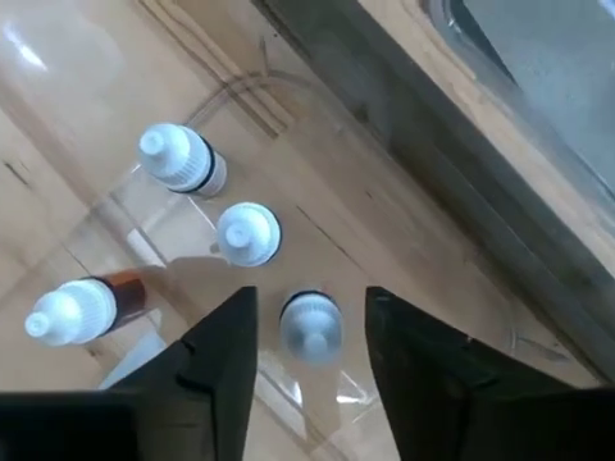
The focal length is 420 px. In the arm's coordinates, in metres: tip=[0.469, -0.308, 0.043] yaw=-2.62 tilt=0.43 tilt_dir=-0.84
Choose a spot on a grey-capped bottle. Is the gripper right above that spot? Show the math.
Grey-capped bottle: at (309, 323)
Going straight down, the gripper lands at: (316, 301)
Error right in the image ~ -0.002 m
Error up in the image ~ -0.005 m
Image right, in the arm's axes = (cos(yaw), sin(yaw)) = (cos(-2.62), sin(-2.62)) = (-0.867, -0.498)
Image up, in the arm's axes = (-sin(yaw), cos(yaw)) = (0.498, -0.867)
Move = error right * image right + error up * image up = -0.002 * (-0.867, -0.498) + (-0.005) * (0.498, -0.867) = (-0.001, 0.005) m
Goal = tip + move = (0.469, -0.308) + (-0.001, 0.005) = (0.468, -0.303) m
Length of the move = sqrt((-0.001)**2 + 0.005**2) = 0.005 m
Lined up (within 0.02 m)? 0.005 < 0.02, so yes
